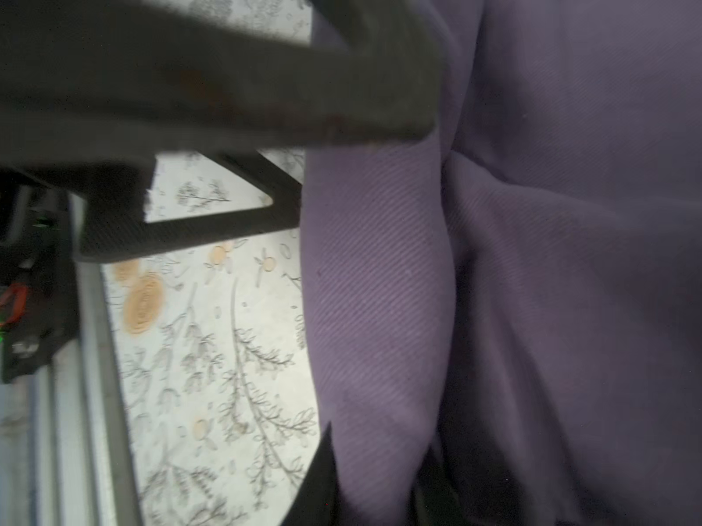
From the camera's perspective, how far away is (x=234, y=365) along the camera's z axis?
0.553 ft

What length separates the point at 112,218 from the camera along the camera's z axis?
10.5 centimetres

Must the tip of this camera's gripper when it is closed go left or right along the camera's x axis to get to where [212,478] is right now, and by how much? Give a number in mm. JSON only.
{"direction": "left", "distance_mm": 78}

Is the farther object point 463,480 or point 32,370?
point 32,370

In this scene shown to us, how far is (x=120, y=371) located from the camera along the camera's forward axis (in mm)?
205

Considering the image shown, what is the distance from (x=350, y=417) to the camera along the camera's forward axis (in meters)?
0.074

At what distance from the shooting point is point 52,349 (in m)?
0.231

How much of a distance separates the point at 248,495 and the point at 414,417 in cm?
11.9

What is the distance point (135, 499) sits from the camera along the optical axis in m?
0.172

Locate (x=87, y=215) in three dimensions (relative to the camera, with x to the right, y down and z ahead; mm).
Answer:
(-85, -14, 103)

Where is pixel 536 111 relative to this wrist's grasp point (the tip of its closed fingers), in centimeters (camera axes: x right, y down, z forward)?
(6.7, -10.8, 1.9)

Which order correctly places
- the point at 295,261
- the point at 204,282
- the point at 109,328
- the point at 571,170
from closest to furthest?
the point at 571,170
the point at 295,261
the point at 204,282
the point at 109,328

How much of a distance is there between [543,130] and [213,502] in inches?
8.58

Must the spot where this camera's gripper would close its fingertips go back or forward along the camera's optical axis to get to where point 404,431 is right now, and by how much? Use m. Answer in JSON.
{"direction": "back", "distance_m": 0.025}

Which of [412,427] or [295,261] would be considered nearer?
[412,427]

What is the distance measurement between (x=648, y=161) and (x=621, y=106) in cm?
2.3

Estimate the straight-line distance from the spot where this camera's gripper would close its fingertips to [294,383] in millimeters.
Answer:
66

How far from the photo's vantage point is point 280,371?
6.12 inches

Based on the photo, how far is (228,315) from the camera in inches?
7.08

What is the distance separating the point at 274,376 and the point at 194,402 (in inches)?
2.15

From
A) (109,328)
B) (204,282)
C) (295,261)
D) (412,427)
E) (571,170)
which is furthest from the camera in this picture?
(109,328)

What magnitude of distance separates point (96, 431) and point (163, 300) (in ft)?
0.275

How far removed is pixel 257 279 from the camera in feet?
0.587

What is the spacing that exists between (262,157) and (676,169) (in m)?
0.151

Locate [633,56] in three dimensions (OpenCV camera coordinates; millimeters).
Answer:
(109, -74, 105)

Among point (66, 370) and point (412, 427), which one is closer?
point (412, 427)

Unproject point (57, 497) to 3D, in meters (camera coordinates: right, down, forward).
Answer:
(-0.179, 0.135, 0.195)
